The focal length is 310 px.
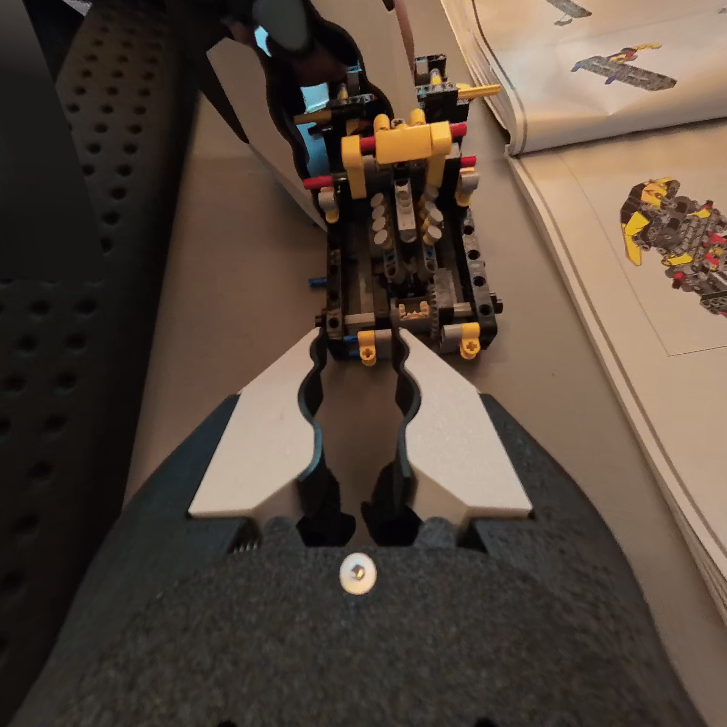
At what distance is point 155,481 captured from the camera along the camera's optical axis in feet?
0.225

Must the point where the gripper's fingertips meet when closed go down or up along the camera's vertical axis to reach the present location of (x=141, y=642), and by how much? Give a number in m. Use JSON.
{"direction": "down", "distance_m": 0.054}

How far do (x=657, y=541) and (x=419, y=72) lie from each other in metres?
0.301

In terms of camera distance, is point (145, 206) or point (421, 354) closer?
point (421, 354)

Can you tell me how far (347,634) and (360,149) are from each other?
16.5 centimetres

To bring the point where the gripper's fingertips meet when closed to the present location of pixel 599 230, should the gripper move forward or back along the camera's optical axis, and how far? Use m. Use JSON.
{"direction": "forward", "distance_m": 0.028}

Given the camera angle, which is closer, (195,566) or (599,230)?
(195,566)

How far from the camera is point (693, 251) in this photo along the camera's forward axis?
0.171m

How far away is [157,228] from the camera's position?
0.203 m

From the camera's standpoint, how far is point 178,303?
192 mm

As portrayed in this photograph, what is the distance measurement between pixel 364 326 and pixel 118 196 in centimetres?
19.3

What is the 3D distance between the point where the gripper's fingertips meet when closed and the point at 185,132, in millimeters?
241

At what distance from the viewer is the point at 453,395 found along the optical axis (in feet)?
0.307

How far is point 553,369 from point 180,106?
0.335m

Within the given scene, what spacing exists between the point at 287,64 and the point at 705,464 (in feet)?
0.977

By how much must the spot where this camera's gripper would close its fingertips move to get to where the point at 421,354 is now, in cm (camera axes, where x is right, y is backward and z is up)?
(2.2, 3.9, -1.2)

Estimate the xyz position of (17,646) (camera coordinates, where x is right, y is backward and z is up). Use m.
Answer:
(-0.133, -0.117, -0.109)

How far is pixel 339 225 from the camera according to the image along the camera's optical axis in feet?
0.569

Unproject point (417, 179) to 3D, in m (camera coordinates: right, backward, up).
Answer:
(0.027, -0.155, 0.093)

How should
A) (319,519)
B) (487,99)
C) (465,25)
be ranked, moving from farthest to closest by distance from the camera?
(465,25), (487,99), (319,519)

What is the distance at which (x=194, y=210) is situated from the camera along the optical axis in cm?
21.9

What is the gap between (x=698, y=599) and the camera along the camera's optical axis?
12.0 centimetres

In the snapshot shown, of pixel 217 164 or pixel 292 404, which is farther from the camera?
pixel 217 164

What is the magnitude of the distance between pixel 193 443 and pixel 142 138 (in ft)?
0.850

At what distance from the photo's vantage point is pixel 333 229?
0.568 feet

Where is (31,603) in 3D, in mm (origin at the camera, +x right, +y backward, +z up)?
(-133, -122, -96)

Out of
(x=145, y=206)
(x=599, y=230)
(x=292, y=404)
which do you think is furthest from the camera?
(x=145, y=206)
